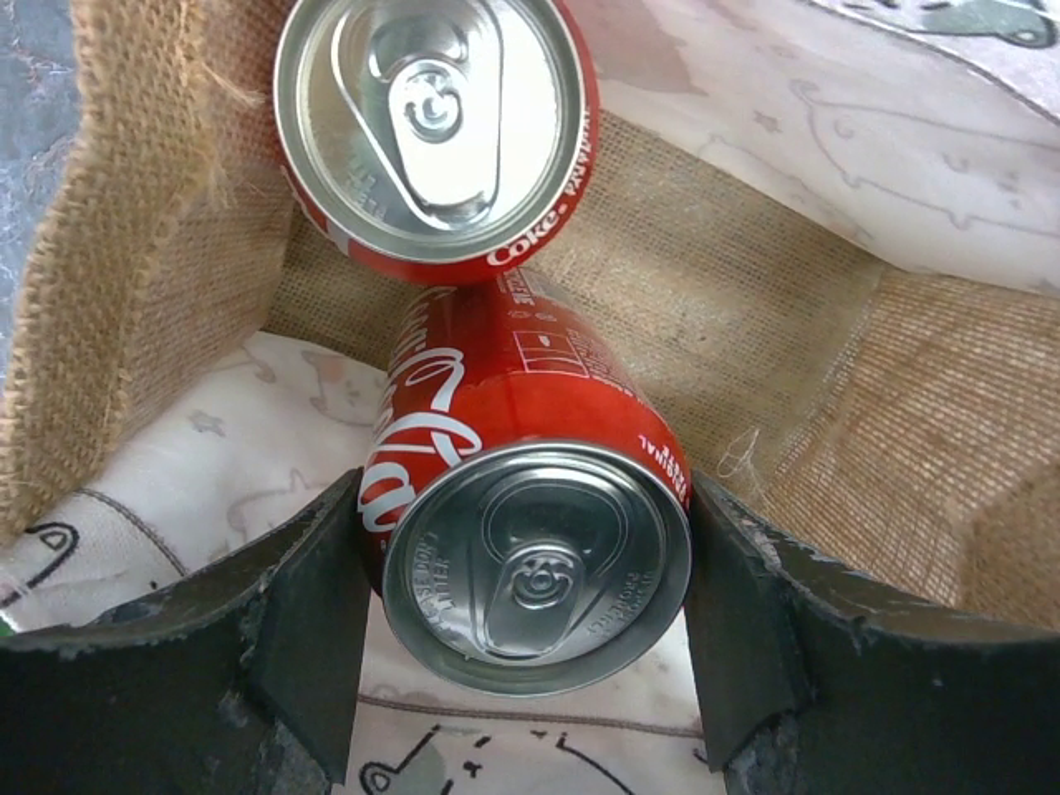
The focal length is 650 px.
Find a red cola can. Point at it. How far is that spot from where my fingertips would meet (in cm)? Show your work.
Where the fingertips would meet: at (529, 480), depth ≈ 14.9 cm
Red cola can: at (439, 120), depth ≈ 11.2 cm
Ahead = object depth − fingertip depth = 11.2 − 14.9 = -3.7 cm
Right of the fingertips ≈ -1.5 cm
Down from the fingertips ≈ -6.7 cm
Straight-line distance = √(ahead² + right² + down²) = √((-3.7)² + (-1.5)² + (-6.7)²) = 7.8 cm
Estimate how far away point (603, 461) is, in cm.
10.1
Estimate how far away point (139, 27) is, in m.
0.08
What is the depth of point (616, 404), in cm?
11.0
